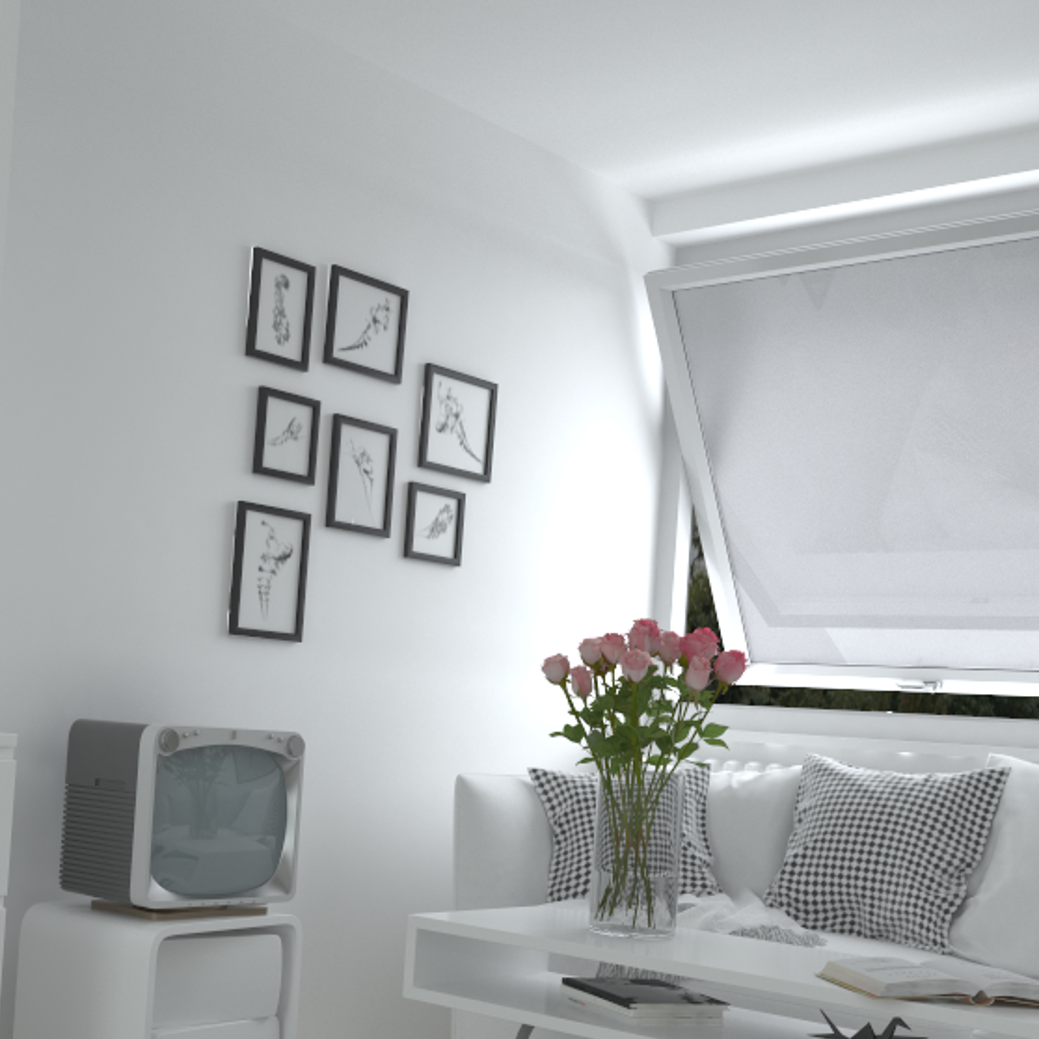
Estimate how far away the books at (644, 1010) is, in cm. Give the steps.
Edge pixels: (564, 996), (726, 1010)
Physical span ≈ 30.2 cm
Span in pixels = √((726 − 564)² + (1010 − 996)²) = 163 px
Focal length ≈ 1650 px
Depth = focal length × physical span / span in pixels = 1650 × 30.2 / 163 = 305.7 cm
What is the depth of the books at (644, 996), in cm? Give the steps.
Edge pixels: (564, 992), (727, 1005)
Physical span ≈ 30.5 cm
Span in pixels = √((727 − 564)² + (1005 − 992)²) = 164 px
Depth = focal length × physical span / span in pixels = 1650 × 30.5 / 164 = 306.9 cm
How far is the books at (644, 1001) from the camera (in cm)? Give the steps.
Edge pixels: (562, 990), (725, 1010)
Physical span ≈ 30.6 cm
Span in pixels = √((725 − 562)² + (1010 − 990)²) = 164 px
Depth = focal length × physical span / span in pixels = 1650 × 30.6 / 164 = 307.9 cm
